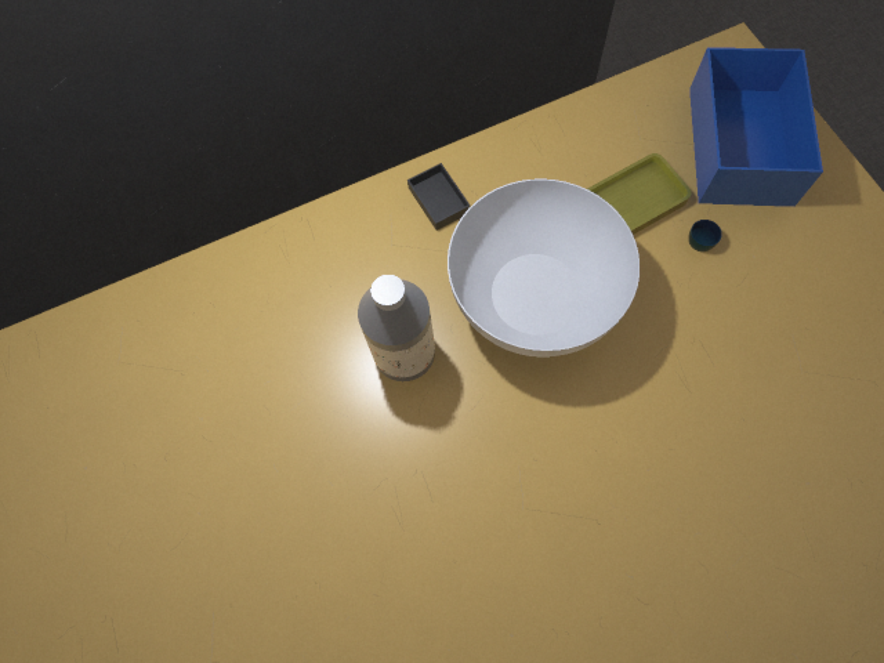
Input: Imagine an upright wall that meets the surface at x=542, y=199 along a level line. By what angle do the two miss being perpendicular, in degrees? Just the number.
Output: 72
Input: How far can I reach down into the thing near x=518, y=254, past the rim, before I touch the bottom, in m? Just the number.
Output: 0.083
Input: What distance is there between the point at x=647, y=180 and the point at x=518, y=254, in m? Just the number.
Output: 0.186
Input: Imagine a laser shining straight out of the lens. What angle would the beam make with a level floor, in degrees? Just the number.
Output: 69
